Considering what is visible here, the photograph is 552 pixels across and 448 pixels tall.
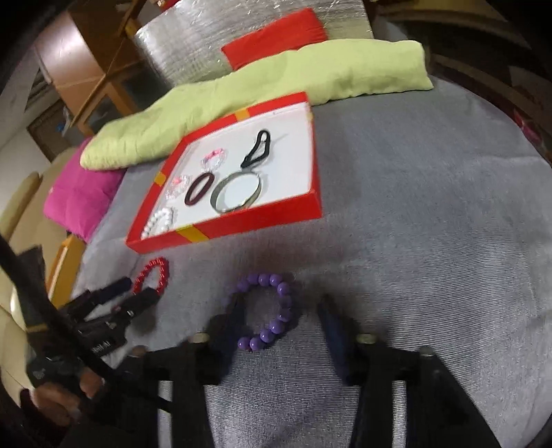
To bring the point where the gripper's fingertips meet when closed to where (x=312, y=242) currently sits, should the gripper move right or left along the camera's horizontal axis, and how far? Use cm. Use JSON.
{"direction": "right", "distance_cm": 2.4}

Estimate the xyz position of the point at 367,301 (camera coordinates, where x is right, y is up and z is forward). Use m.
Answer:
(0.056, -0.038, 0.125)

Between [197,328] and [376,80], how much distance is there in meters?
0.435

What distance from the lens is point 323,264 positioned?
0.497ft

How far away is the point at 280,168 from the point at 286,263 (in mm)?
119

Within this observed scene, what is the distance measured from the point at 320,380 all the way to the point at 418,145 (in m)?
0.249

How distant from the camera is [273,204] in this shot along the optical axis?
0.534 feet

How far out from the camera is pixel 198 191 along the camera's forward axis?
0.255m

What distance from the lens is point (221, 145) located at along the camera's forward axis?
0.323 meters

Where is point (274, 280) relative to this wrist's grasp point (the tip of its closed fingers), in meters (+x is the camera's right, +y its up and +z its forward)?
(-0.005, 0.009, 0.022)

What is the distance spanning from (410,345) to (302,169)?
18.8 cm

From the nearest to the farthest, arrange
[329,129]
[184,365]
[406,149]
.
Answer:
[184,365] < [406,149] < [329,129]

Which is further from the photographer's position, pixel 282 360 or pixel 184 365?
pixel 282 360

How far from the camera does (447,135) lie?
178 millimetres

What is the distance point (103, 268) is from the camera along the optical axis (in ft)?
0.962

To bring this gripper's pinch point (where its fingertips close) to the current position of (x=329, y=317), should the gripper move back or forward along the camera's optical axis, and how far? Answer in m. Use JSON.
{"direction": "back", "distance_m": 0.031}

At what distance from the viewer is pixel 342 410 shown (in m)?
0.092

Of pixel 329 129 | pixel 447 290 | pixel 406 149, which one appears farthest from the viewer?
pixel 329 129

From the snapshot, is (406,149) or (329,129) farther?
(329,129)

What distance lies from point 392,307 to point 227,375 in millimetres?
123

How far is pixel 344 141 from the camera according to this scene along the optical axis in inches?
8.99

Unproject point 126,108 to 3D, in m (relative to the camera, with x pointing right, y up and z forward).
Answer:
(-0.695, 0.604, 0.619)

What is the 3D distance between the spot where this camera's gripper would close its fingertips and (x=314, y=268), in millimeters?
37

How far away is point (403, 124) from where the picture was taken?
0.215 meters

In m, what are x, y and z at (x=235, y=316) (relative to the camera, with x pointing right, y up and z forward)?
(-0.022, -0.037, 0.101)

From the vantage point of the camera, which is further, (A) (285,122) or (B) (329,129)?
(A) (285,122)

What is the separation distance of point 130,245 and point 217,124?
0.272 meters
